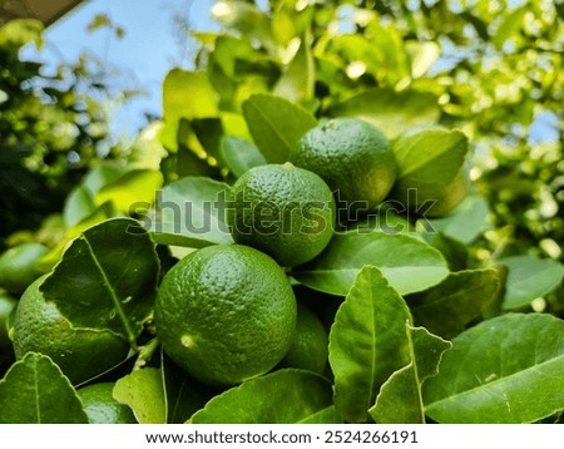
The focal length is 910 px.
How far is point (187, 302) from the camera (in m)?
0.31
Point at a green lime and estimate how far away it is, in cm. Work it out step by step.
Location: (226, 314)
Edge pixels: (156, 324), (295, 304)
Span in the image = √((295 - 156)² + (324 - 304)²) = 140 px
Actual span ≈ 4.7 cm
Distance from the camera = focal length × actual span / span in the image = 910 × 4.7 / 140 = 30.6 cm
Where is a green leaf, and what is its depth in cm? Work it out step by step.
Location: (366, 343)
Edge pixels: (351, 422), (380, 272)
Span in the image = √((380 - 351)² + (422 - 272)²) = 153 px
Actual span ≈ 5.0 cm
Distance from the camera = focal length × actual span / span in the image = 910 × 5.0 / 153 = 29.7 cm
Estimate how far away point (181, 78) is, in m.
0.44
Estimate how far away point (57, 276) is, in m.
0.31
